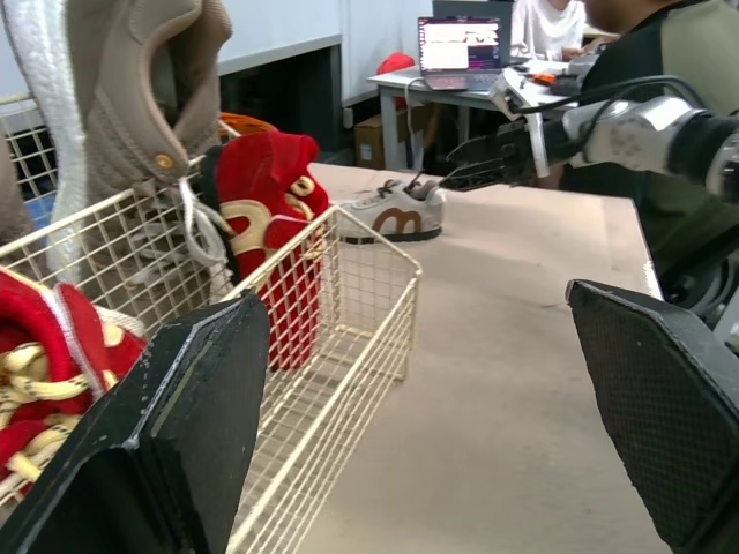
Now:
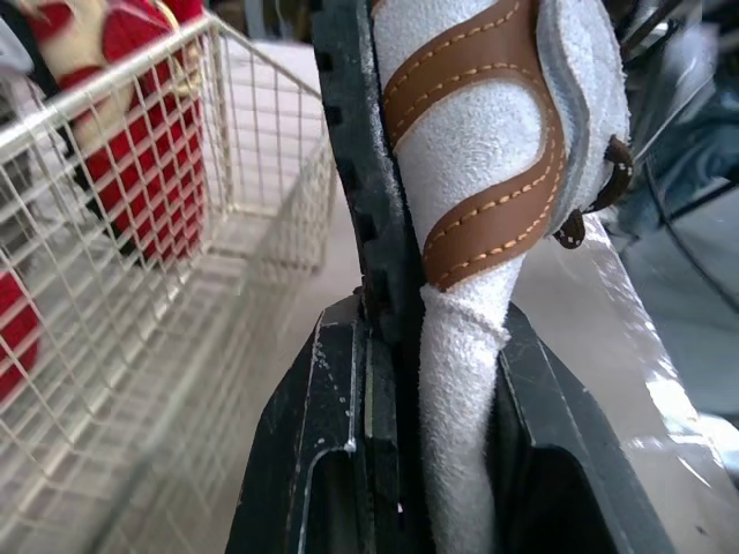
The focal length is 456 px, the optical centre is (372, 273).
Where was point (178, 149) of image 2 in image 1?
[301, 298]
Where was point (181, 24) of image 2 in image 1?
[314, 218]
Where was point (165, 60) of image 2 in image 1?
[300, 244]
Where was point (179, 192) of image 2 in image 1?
[299, 325]
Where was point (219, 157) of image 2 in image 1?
[332, 292]
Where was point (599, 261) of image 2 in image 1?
hidden
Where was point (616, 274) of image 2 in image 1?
hidden
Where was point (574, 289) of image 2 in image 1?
hidden
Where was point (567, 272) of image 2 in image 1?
hidden
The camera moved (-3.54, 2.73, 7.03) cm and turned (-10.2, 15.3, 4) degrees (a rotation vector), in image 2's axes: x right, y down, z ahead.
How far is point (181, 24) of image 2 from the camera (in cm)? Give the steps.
In image 1: (314, 218)
Lens distortion: small
Without the rotation = (314, 218) rotated by (10.2, -15.3, -4) degrees = (170, 134)
Parallax in y = 134 - 24 = 110 px
Pixels from centre = 134 - 273 = -139 px
Depth = (focal length × move down - pixels from centre × move ahead) / parallax = (456 × 2.73 - (-139) × 7.03) / 110 = (1244.88 - (-977.17)) / 110 = 2222.05 / 110 = 20.2 cm
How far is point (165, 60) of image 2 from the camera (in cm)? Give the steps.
In image 1: (300, 244)
Lens distortion: small
Without the rotation = (300, 244) rotated by (10.2, -15.3, -4) degrees = (157, 164)
Parallax in y = 164 - 60 = 104 px
Pixels from centre = 164 - 273 = -109 px
Depth = (focal length × move down - pixels from centre × move ahead) / parallax = (456 × 2.73 - (-109) × 7.03) / 104 = (1244.88 - (-766.27)) / 104 = 2011.15 / 104 = 19.3 cm
